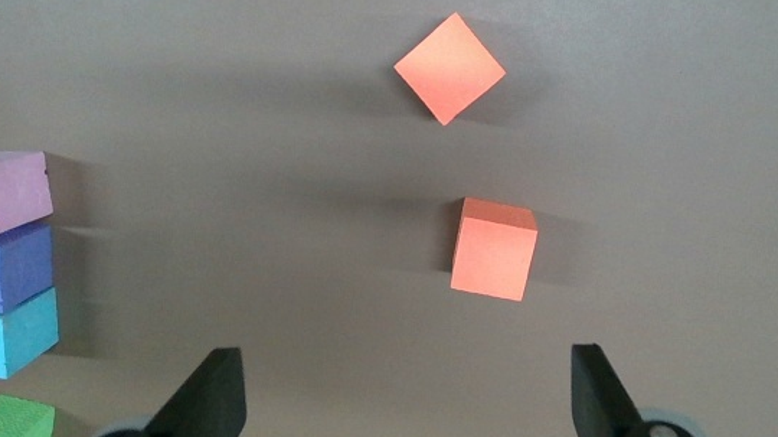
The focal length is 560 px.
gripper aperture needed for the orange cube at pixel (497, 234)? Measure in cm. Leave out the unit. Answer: 6.0
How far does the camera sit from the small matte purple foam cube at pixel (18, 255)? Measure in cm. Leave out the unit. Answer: 48.9
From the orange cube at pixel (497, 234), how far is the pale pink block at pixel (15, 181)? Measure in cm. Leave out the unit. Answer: 41.6
